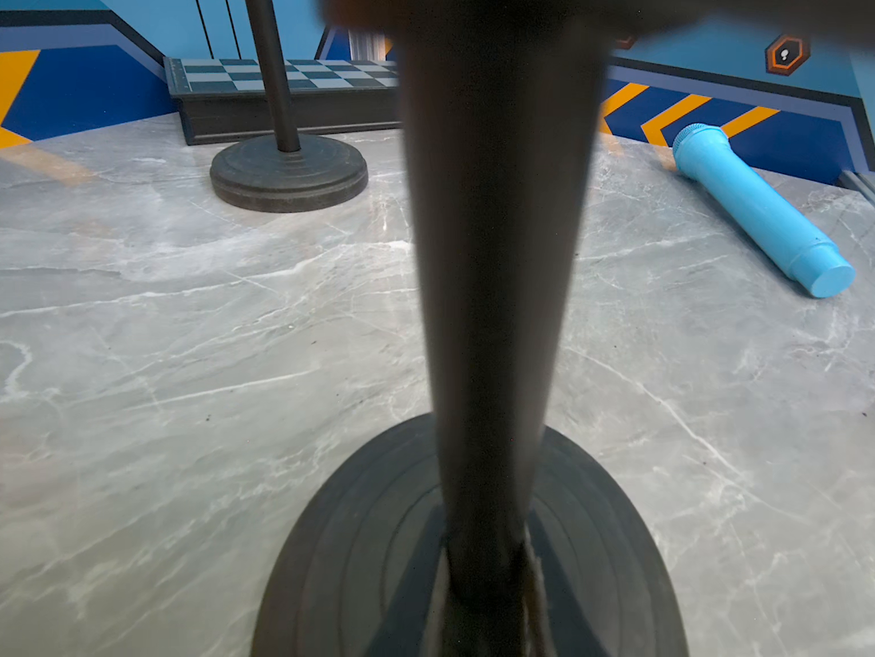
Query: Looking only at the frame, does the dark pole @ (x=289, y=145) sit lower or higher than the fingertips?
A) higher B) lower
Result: A
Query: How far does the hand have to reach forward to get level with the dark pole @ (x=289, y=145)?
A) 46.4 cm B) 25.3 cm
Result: B
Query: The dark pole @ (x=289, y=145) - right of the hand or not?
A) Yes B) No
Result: B
